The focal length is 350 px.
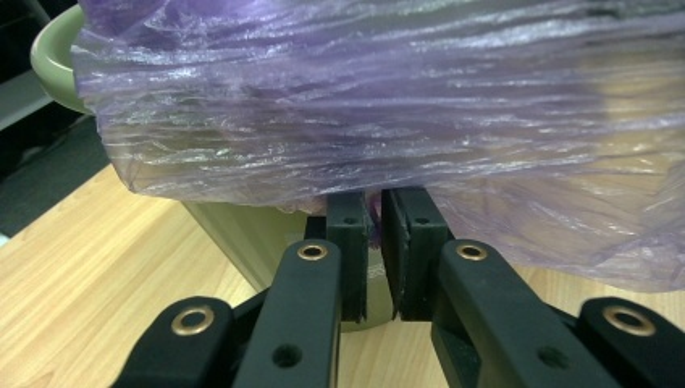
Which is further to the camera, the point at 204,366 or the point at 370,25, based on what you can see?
the point at 370,25

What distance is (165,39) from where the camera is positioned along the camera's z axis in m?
0.089

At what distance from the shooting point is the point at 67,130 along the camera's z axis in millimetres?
1856

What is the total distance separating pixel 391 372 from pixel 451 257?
0.175 meters

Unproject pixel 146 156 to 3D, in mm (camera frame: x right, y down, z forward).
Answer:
(-53, -10, 94)

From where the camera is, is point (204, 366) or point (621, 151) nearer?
point (204, 366)

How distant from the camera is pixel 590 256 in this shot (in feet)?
0.350

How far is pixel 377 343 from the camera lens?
9.09 inches

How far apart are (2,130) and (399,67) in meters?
2.229

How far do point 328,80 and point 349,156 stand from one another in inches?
0.80

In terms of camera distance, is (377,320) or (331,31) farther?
(377,320)

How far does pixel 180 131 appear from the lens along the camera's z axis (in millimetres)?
92

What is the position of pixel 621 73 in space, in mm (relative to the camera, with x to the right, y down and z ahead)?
(68, -29, 85)

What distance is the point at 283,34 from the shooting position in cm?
8.8

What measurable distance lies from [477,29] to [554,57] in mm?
20

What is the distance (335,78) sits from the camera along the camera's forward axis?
0.087 m

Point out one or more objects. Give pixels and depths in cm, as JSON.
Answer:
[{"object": "bag", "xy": [364, 104], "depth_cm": 8.9}]

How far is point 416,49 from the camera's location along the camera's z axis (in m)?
0.086
